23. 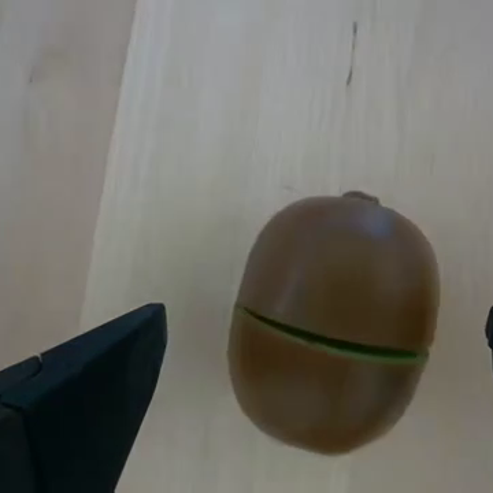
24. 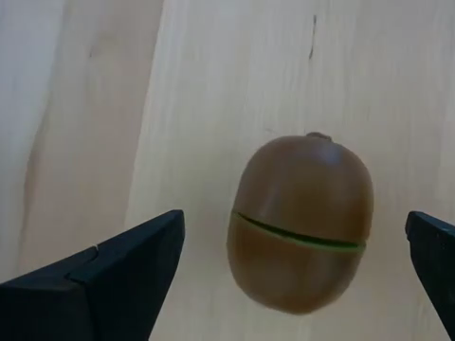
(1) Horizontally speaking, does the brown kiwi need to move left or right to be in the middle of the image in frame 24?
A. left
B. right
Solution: A. left
